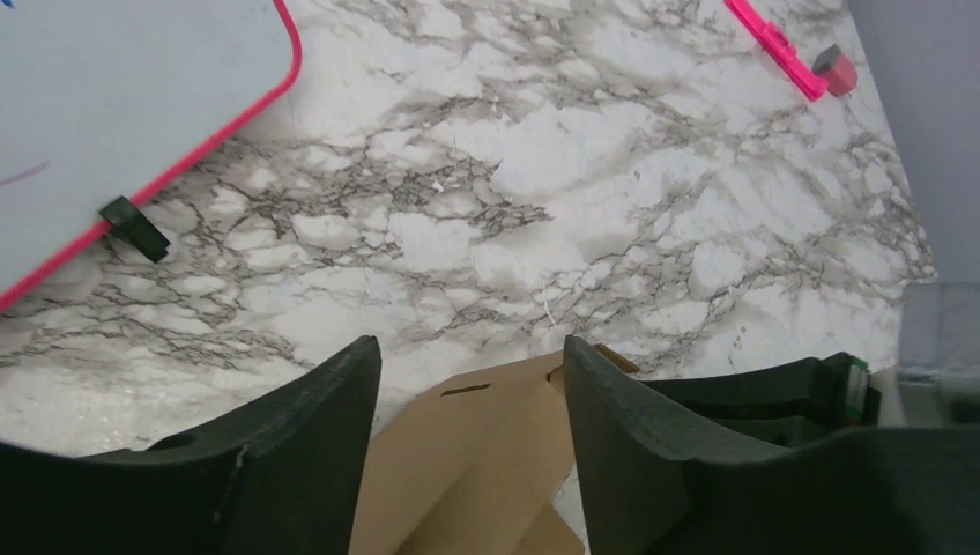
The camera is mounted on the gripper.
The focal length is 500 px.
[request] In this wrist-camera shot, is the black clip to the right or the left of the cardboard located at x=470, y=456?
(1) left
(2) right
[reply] 1
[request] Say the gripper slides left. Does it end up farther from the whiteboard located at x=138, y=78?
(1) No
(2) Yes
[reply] 1
